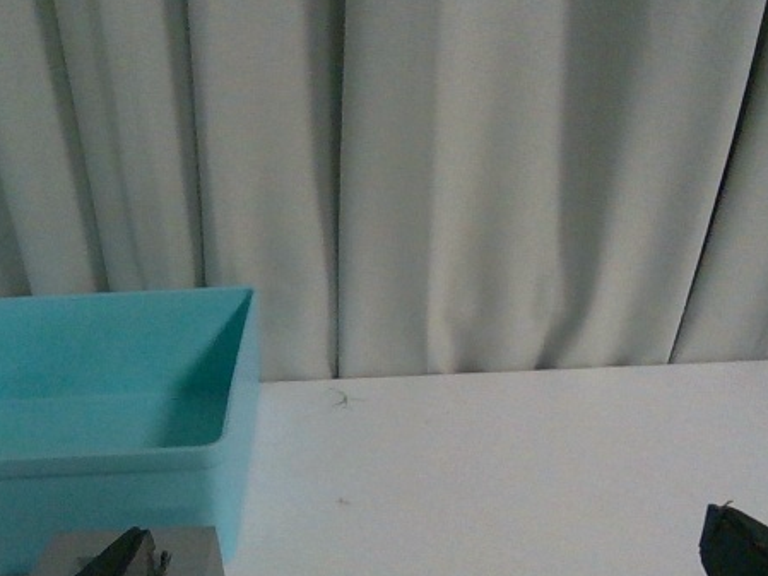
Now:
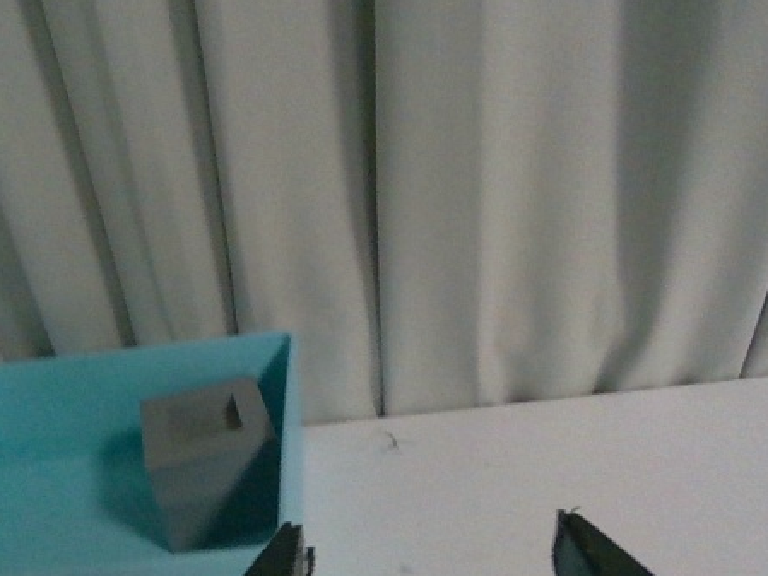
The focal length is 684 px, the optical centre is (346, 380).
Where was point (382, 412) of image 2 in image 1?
[337, 374]
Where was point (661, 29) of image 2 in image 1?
[600, 31]
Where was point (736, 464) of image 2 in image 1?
[655, 434]
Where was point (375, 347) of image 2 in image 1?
[333, 310]
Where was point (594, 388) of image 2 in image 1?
[536, 364]
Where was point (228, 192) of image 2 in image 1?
[204, 147]
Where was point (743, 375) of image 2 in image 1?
[671, 361]
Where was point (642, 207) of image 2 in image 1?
[581, 194]
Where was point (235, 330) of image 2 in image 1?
[202, 284]
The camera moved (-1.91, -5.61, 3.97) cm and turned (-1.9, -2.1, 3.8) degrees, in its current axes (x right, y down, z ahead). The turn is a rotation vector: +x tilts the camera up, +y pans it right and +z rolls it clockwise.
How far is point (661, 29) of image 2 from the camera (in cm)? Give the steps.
Same point in image 1: (600, 31)
Lens distortion: small
Without the rotation = (600, 31) rotated by (1.9, 2.1, -3.8) degrees = (608, -21)
Shift in x = 608 - 661 = -53 px
Pixels from centre = 608 - 346 = 262 px
Depth = (focal length · move right - pixels from centre · move ahead) / shift = (684 · (-1.91) - 262 · 3.97) / (-53) = (-1306.44 - 1040.14) / (-53) = -2346.58 / (-53) = 44.3 cm
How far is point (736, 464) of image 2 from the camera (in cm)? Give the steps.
Same point in image 1: (655, 434)
Lens distortion: small
Without the rotation = (655, 434) rotated by (1.9, 2.1, -3.8) degrees = (687, 390)
Shift in y = 390 - 464 = -74 px
Pixels from centre = 390 - 380 = 10 px
Depth = (focal length · move down - pixels from centre · move ahead) / shift = (684 · (-5.61) - 10 · 3.97) / (-74) = (-3837.24 - 39.7) / (-74) = -3876.94 / (-74) = 52.4 cm
